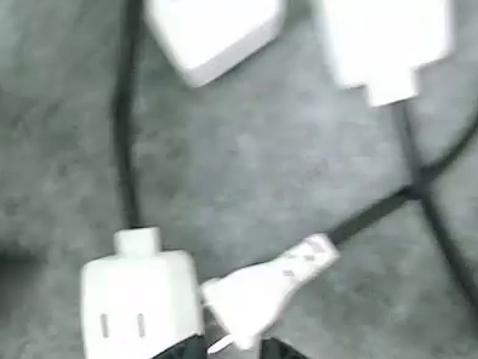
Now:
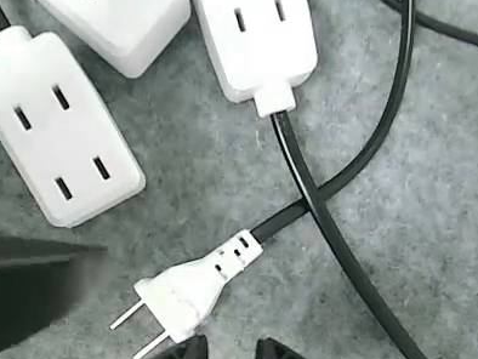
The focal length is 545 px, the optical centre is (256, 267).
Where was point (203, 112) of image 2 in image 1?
[313, 97]
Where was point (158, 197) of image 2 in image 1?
[260, 189]
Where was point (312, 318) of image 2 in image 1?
[413, 316]
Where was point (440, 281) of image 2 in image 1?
out of view
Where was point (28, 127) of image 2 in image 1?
moved
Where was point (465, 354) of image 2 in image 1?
out of view
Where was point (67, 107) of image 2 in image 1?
moved
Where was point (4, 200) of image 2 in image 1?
[107, 190]
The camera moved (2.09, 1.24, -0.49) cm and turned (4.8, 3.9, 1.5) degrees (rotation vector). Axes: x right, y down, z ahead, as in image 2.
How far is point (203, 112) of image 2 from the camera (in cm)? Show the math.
Match in image 1: (313, 97)
Lens distortion: small
Corrected for the turn = (313, 97) rotated by (-4.8, -3.9, -1.5) degrees = (271, 146)
Disparity in x = 271 − 203 = 68 px
Pixels from centre = 271 − 256 = 15 px
Depth = (focal length × move right − pixels from centre × move ahead) / disparity = (545 × 2.09 − 15 × (-0.49)) / 68 = (1139.05 − (-7.35)) / 68 = 1146.4 / 68 = 16.9 cm
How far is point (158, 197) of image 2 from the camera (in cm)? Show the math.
Match in image 1: (260, 189)
Lens distortion: small
Corrected for the turn = (260, 189) rotated by (-4.8, -3.9, -1.5) degrees = (222, 235)
Disparity in x = 222 − 158 = 64 px
Pixels from centre = 222 − 256 = -34 px
Depth = (focal length × move right − pixels from centre × move ahead) / disparity = (545 × 2.09 − (-34) × (-0.49)) / 64 = (1139.05 − 16.66) / 64 = 1122.39 / 64 = 17.5 cm
